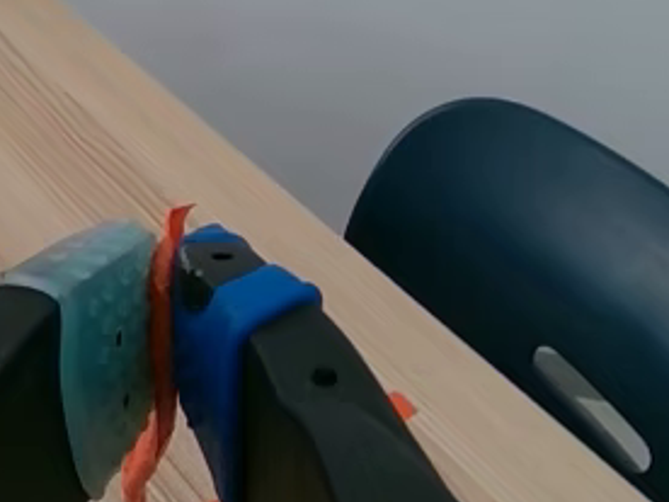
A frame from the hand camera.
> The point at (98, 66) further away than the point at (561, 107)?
No.
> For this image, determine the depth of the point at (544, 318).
Somewhere near 65.3 centimetres.
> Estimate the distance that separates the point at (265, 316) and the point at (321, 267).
54.4 centimetres
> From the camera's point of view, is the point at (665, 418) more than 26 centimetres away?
Yes.
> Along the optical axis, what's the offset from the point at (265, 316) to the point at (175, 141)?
About 62.4 centimetres further away.
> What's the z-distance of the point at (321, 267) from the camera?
The camera is 64.4 centimetres from the point at (321, 267).
